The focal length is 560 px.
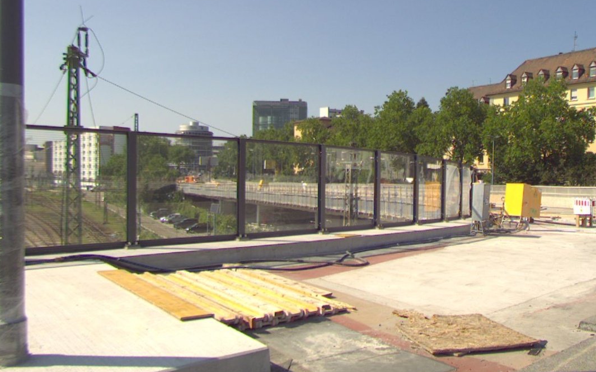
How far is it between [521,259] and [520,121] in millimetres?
67768

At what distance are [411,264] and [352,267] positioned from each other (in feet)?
3.94

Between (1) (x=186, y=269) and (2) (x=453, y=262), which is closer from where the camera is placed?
(1) (x=186, y=269)

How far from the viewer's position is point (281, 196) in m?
65.1

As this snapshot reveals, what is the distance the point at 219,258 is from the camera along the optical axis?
940cm

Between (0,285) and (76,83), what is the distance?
1429 centimetres

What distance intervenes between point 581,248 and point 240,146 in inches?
323

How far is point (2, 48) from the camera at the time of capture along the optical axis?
4036 mm

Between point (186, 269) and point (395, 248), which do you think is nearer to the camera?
point (186, 269)

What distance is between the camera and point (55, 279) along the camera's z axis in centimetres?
680

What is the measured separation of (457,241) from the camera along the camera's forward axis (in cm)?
1305

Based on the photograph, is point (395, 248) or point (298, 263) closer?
point (298, 263)

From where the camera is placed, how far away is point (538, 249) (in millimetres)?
12062

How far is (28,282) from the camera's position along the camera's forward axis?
6666mm

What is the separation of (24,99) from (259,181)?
231ft

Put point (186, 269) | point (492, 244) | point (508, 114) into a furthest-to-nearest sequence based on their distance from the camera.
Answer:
point (508, 114)
point (492, 244)
point (186, 269)

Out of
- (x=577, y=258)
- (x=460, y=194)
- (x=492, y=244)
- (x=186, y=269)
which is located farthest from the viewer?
(x=460, y=194)

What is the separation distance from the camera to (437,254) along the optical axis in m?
10.7

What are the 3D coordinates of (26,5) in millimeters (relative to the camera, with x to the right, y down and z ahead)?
(-1891, -1223, 4114)

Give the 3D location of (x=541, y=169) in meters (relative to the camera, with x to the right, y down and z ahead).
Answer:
(32.72, -2.12, 71.55)

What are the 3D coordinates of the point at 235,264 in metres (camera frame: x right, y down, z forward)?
(-0.98, 1.22, 9.10)

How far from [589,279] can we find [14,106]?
8358mm

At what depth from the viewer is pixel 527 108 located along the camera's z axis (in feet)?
236
